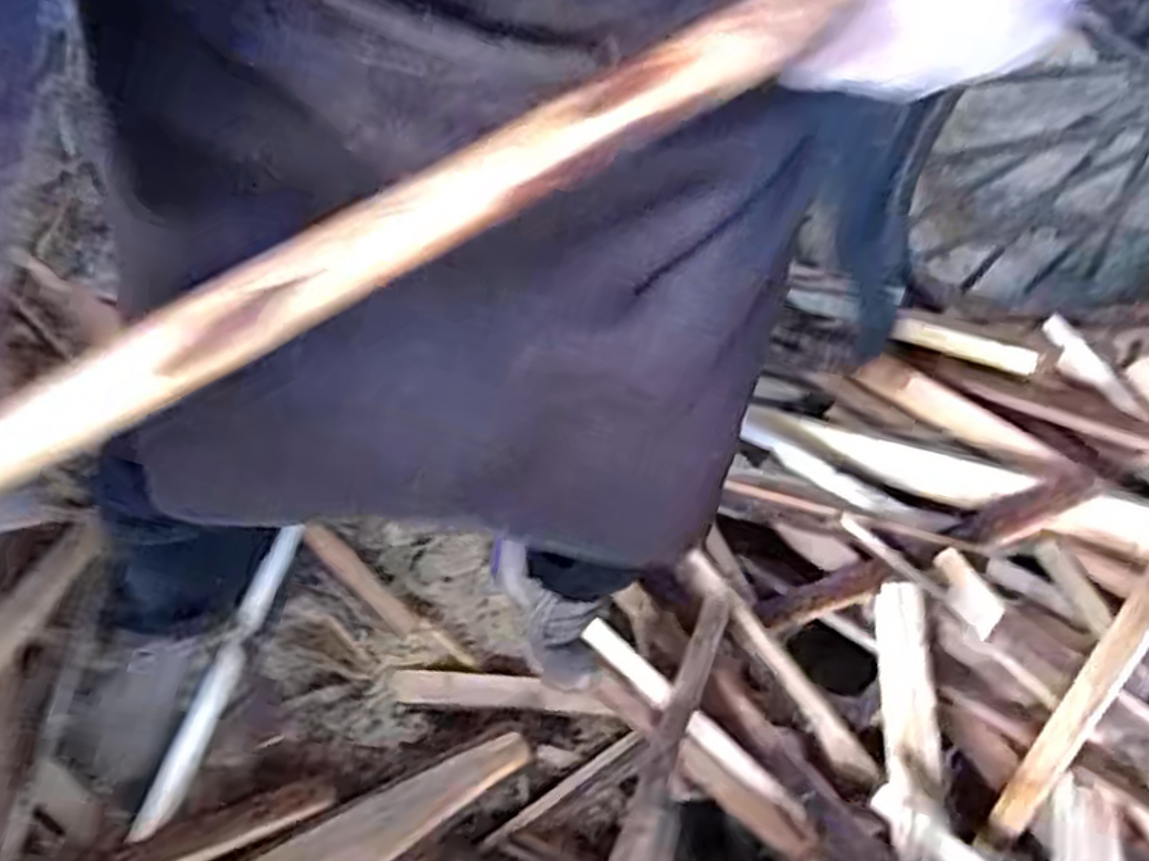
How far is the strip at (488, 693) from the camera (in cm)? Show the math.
Edges: (387, 687), (601, 700)
Physical span ~ 19.7 cm
Apparent span = sqrt((601 - 387)**2 + (700 - 687)**2) = 214 px
Focal length ~ 920 px
Depth = focal length * physical span / apparent span = 920 * 19.7 / 214 = 84.7 cm
